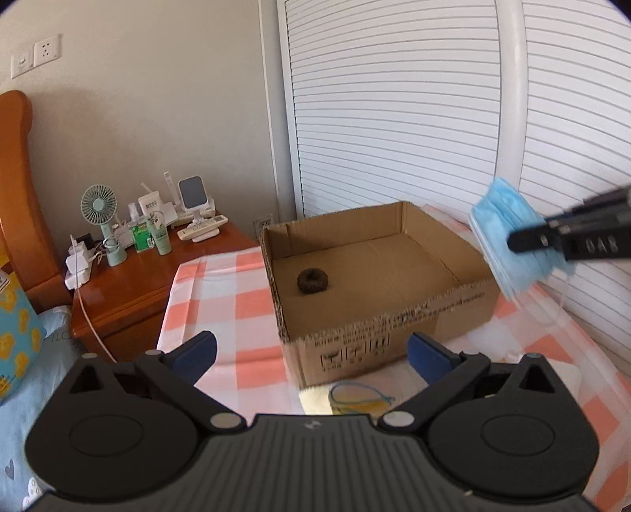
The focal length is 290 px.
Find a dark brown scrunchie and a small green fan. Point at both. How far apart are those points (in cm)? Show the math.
Dark brown scrunchie: at (312, 279), depth ≈ 39.9 cm
Small green fan: at (99, 201), depth ≈ 58.0 cm
Difference across the image ≈ 55.9 cm
Depth difference = 58.0 - 39.9 = 18.1 cm
Distance = √(difference across the image² + depth difference²) = √(55.9² + 18.1²) = 58.8 cm
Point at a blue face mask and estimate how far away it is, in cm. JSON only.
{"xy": [503, 212], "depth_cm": 19.3}
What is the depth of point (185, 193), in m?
0.685
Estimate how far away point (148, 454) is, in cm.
4.4
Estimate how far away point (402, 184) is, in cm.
69.1
